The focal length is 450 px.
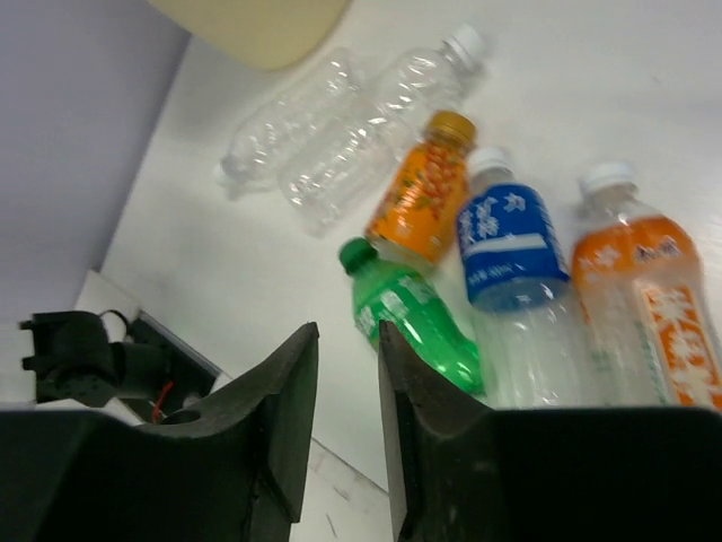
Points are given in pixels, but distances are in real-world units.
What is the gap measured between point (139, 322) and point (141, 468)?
62.9 cm

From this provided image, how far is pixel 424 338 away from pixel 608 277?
119mm

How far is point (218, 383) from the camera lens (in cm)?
48.4

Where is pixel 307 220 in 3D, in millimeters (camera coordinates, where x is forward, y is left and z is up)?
(466, 58, 56)

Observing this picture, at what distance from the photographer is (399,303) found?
314mm

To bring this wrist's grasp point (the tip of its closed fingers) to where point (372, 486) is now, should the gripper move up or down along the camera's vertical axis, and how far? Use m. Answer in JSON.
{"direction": "down", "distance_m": 0.149}

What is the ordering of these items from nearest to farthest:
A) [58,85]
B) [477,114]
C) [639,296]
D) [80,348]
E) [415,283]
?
1. [639,296]
2. [415,283]
3. [477,114]
4. [80,348]
5. [58,85]

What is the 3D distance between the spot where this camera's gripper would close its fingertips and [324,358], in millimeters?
270

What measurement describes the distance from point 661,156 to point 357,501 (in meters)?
0.336

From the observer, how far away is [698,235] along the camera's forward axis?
0.268 meters

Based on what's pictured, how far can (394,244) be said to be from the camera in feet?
1.083

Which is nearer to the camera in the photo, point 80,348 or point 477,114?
point 477,114

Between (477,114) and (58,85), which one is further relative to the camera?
(58,85)

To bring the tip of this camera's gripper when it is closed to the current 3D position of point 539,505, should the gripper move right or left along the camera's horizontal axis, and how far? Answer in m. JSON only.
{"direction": "right", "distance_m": 0.017}

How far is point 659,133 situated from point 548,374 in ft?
0.597

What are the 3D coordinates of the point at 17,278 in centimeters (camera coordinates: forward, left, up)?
(65.2, 51.1, -0.6)

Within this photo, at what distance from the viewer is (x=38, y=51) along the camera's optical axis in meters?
0.592

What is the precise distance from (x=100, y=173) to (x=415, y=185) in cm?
58.0

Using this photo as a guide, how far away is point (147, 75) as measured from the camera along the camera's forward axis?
0.696 m

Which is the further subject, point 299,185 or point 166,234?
point 166,234

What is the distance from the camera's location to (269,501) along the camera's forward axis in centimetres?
7.6

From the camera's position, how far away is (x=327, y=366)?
40.8 cm

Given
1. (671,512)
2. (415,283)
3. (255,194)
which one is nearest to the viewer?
(671,512)

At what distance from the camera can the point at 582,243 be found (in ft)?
0.846

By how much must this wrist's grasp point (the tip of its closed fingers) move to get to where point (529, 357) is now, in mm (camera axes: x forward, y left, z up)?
(110, -102, -29)

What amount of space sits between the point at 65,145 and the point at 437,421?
2.488 ft

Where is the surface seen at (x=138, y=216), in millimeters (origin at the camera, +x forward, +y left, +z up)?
(678, 344, 89)
